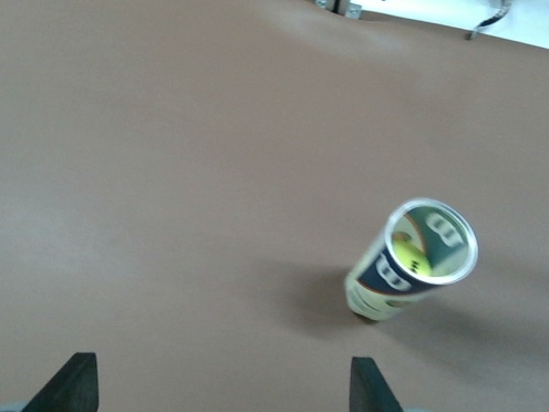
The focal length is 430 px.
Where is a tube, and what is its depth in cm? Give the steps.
Location: (381, 280)
Opposite edges: (386, 221), (424, 295)
Size in pixels = sqrt((424 - 386)^2 + (295 - 221)^2) = 83 px
Real size: about 7.5 cm
Distance from the camera = focal length * real size / size in pixels = 430 * 7.5 / 83 = 38.9 cm
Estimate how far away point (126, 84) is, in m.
0.684
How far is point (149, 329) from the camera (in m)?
0.540
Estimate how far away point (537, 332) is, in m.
0.537
